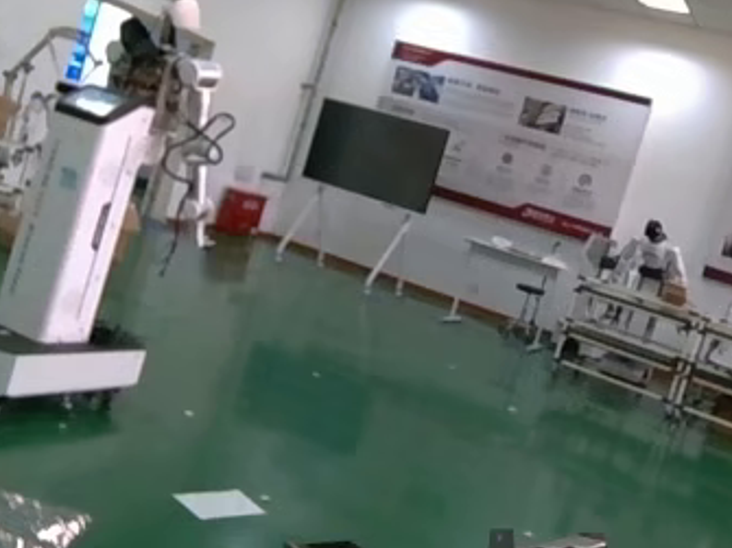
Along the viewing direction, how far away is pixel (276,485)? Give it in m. I'd estimate 3.215 meters.
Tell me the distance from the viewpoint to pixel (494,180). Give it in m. I'd say 8.223 meters.
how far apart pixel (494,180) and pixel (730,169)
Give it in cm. It's about 222.1 centimeters.
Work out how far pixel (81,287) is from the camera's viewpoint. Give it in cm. The camera is 331.2 centimeters from pixel (81,287).
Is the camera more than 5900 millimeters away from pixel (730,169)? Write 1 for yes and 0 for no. 1
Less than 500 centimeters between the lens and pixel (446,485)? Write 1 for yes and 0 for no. 1
